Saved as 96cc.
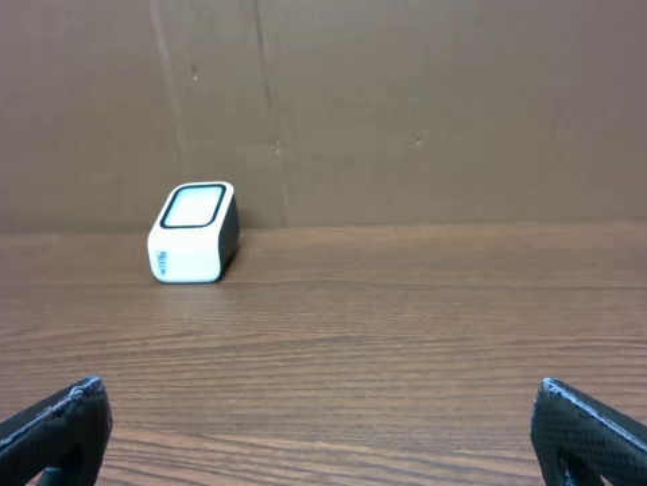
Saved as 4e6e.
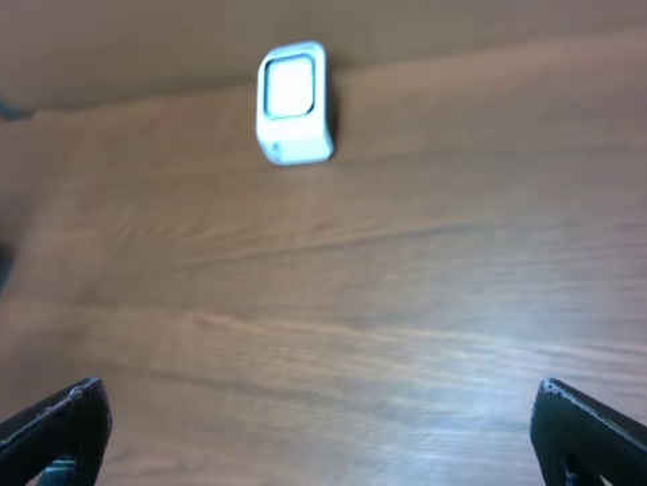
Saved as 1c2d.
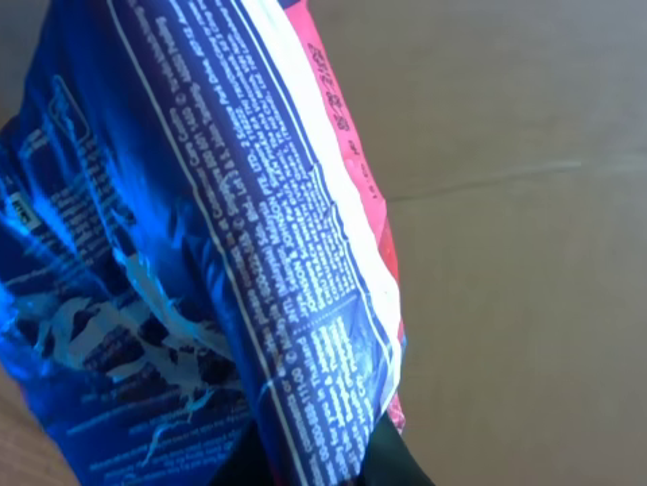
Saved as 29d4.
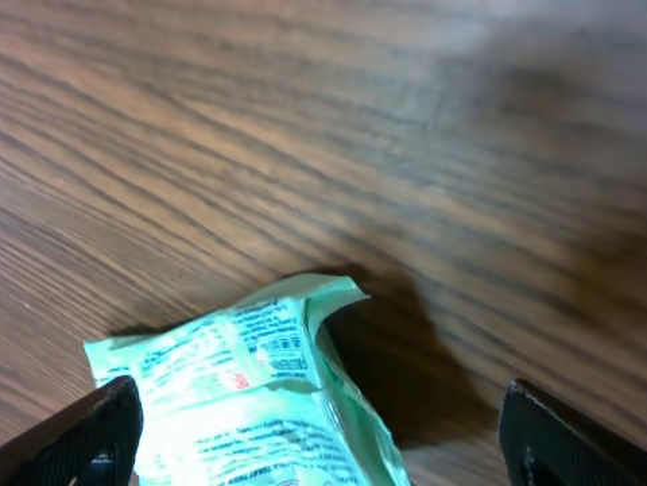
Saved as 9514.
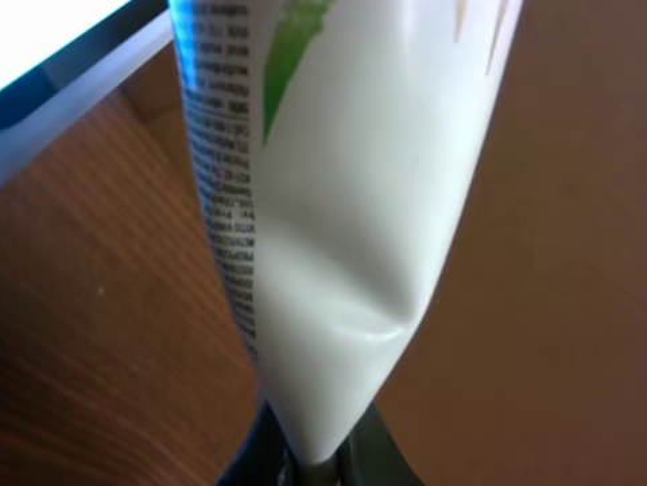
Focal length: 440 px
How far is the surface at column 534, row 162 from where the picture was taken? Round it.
24cm.
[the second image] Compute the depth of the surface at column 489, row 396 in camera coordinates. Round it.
40cm.
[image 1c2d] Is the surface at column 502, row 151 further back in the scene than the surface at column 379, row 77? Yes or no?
Yes.
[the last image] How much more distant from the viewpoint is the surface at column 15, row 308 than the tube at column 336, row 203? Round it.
8cm.
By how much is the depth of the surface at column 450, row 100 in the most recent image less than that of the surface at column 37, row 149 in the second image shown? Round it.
76cm.
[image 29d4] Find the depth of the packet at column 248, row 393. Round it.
13cm.
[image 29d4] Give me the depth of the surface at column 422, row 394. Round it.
13cm.
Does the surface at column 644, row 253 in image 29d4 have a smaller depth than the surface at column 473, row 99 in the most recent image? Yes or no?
No.
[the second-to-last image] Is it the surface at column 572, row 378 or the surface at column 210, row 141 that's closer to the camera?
The surface at column 572, row 378.
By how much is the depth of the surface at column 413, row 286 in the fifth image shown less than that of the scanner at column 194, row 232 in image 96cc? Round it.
45cm.
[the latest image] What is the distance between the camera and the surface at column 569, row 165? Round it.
24cm.
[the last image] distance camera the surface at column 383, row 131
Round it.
6cm.
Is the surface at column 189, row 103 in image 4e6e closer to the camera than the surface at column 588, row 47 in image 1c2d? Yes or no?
No.
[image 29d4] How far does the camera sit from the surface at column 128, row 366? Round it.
16cm.
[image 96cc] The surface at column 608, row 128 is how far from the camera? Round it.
54cm.
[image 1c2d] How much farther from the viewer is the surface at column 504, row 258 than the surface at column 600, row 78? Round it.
7cm.
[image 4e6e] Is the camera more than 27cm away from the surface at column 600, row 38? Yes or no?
Yes.
